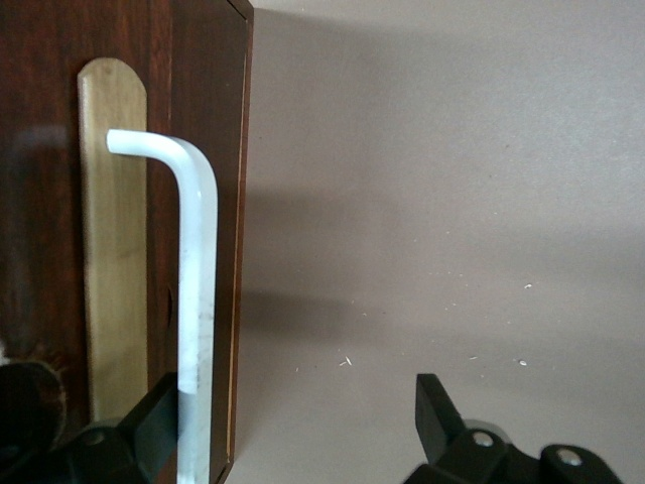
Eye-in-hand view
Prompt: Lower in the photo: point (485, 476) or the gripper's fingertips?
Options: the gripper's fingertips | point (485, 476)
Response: point (485, 476)

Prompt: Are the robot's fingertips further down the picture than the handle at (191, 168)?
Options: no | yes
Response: yes

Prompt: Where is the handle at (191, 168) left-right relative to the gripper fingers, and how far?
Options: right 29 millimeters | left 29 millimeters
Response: left 29 millimeters

